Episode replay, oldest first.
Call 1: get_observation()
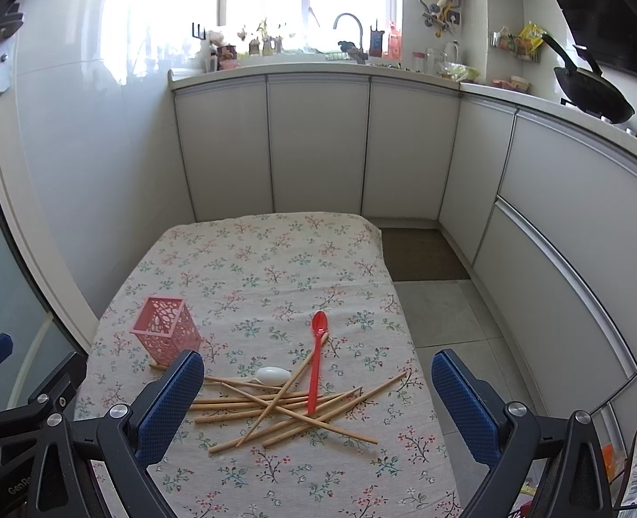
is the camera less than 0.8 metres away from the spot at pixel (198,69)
no
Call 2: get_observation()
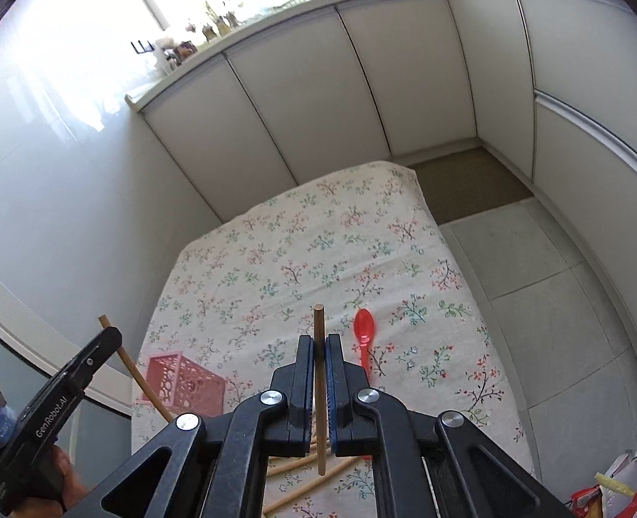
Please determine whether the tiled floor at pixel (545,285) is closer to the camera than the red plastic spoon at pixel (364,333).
no
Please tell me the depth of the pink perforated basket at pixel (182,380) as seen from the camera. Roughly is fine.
about 0.29 metres
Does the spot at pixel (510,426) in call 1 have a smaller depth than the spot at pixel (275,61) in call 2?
yes
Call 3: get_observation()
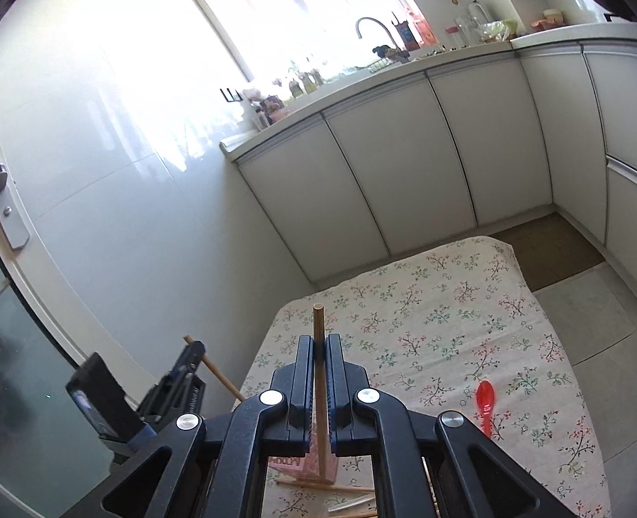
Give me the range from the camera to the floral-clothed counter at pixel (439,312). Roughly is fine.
about 0.48 metres
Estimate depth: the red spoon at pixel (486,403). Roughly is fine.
about 0.28 metres
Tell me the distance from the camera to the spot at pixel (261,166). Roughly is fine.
about 1.03 metres
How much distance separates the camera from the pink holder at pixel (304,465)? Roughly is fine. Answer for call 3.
about 0.25 metres
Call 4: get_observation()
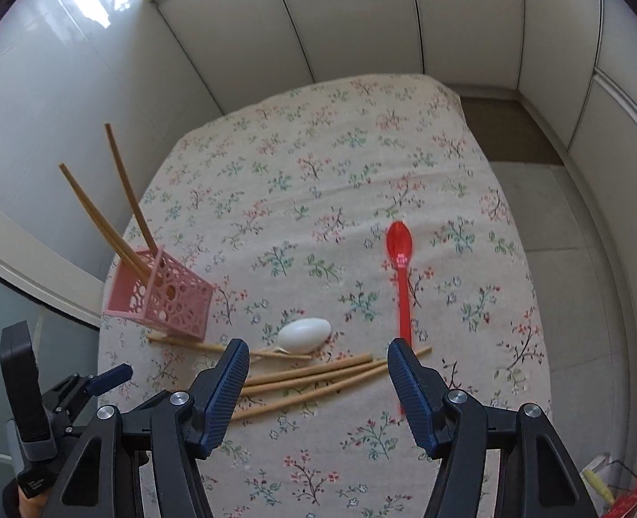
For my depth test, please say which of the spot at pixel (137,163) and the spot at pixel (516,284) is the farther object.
the spot at pixel (137,163)
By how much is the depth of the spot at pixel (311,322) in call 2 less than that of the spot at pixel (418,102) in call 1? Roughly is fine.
0.56 metres
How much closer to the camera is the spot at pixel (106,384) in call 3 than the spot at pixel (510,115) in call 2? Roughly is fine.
0.50 metres
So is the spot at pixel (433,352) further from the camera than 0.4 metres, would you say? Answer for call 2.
no
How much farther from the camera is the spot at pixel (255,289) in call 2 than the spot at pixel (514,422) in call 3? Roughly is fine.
0.25 metres
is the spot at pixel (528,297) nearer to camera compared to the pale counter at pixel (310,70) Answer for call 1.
yes
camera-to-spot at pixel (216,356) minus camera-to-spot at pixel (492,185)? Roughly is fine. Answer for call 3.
about -0.22 metres
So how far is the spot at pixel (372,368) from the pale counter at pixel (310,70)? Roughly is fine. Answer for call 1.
about 1.02 metres
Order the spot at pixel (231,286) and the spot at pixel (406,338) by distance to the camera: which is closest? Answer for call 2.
the spot at pixel (406,338)
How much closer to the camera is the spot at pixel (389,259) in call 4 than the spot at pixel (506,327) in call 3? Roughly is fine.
0.09 metres
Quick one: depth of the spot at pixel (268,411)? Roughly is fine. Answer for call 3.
about 0.07 metres
